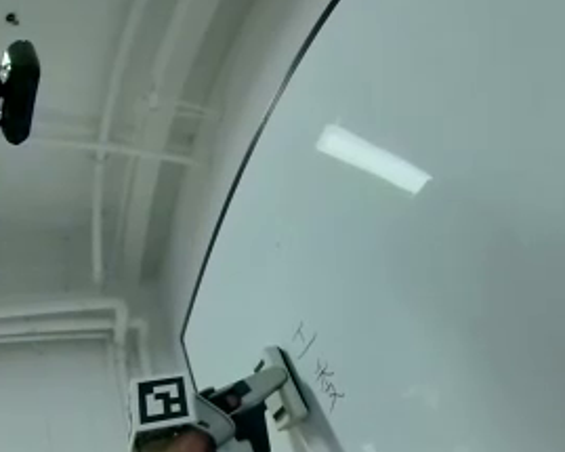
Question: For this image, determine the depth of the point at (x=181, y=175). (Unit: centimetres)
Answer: about 244.8 centimetres

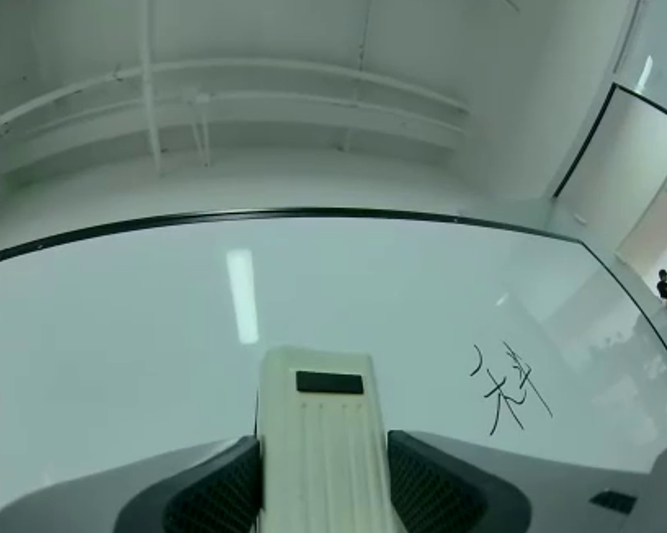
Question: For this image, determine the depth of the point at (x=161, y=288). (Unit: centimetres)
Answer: about 17.8 centimetres

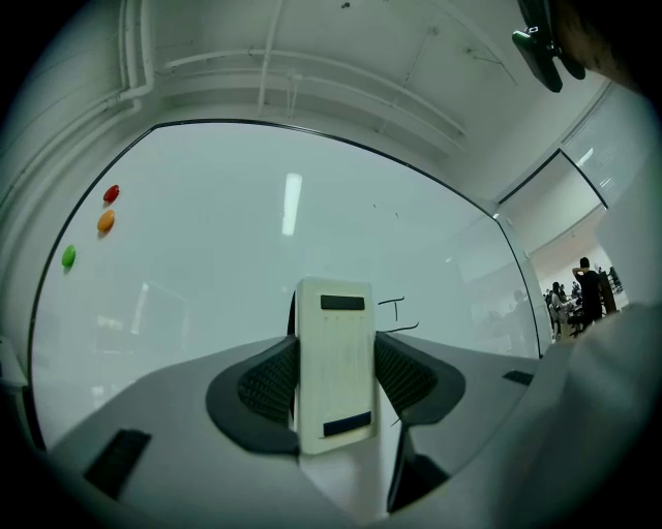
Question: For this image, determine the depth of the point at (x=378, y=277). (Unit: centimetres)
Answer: about 17.1 centimetres

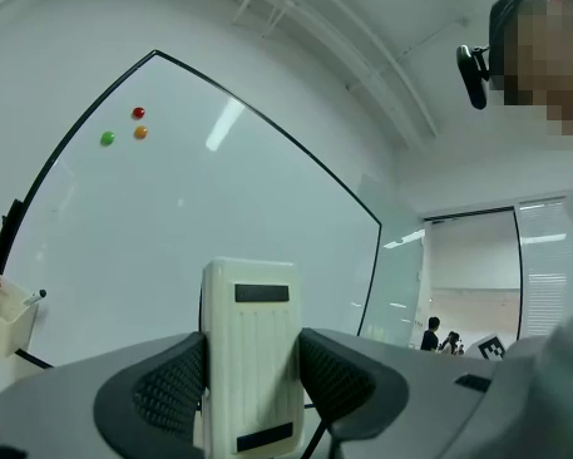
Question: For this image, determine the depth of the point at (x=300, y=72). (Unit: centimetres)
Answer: about 141.5 centimetres

